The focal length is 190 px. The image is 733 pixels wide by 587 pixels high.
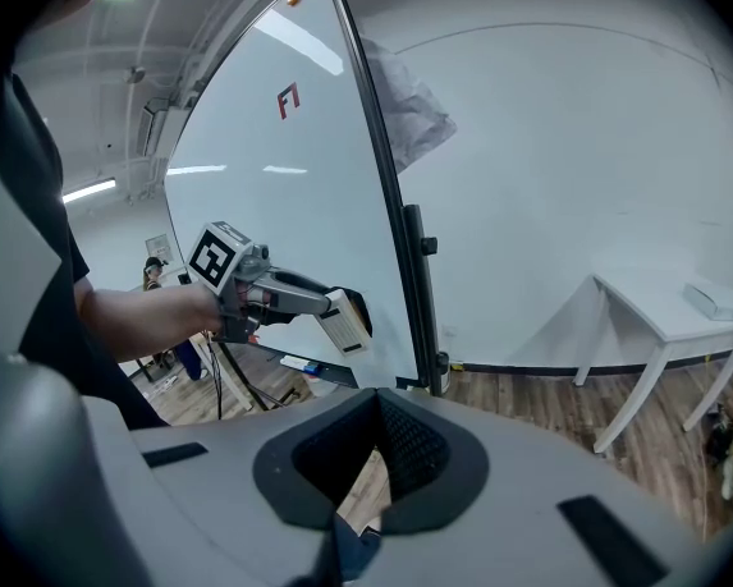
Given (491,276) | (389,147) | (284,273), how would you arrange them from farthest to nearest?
1. (491,276)
2. (284,273)
3. (389,147)

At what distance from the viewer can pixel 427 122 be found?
0.683 ft

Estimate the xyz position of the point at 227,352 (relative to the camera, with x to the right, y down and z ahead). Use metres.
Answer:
(-0.899, 0.373, 1.065)

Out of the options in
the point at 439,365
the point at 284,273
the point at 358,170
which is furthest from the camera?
the point at 439,365

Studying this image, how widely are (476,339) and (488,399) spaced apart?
423mm

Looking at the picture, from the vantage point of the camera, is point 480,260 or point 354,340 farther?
point 480,260

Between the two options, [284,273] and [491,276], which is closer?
[284,273]

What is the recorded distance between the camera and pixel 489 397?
3.512 ft

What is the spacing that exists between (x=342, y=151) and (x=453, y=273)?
1.038m

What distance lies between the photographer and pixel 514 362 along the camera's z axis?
3.656 feet

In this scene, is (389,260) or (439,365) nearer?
(389,260)

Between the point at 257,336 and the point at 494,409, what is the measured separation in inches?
54.85

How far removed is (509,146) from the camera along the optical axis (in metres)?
0.686

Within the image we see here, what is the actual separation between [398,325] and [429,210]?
37.03 inches

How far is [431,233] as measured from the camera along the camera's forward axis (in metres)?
1.085

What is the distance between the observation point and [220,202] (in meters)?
0.449

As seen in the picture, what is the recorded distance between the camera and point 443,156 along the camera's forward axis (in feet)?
2.865

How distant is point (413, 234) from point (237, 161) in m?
0.447

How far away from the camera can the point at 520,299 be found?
95.8 centimetres

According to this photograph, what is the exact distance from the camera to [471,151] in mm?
794

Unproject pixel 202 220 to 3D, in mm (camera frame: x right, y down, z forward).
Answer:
(-580, -259, 548)

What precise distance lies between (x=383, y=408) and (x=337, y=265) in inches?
10.79

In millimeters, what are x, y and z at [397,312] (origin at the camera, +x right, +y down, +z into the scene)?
(51, 32, 318)
